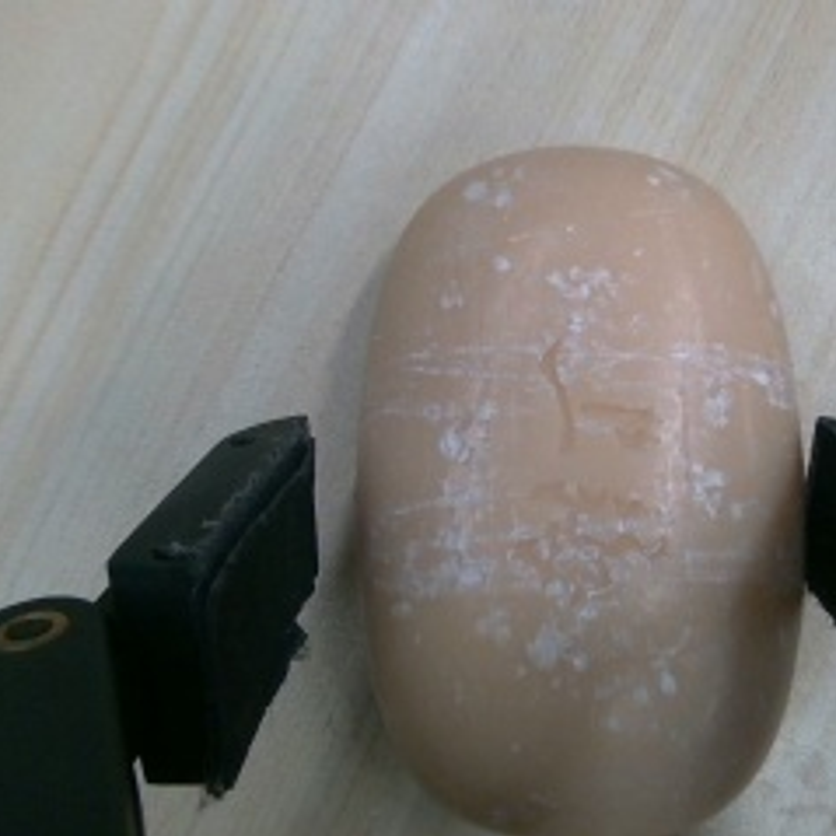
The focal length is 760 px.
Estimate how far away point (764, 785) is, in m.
0.112
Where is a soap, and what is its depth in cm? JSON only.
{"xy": [578, 498], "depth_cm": 9.0}
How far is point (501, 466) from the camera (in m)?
0.091
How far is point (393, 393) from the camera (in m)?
0.094
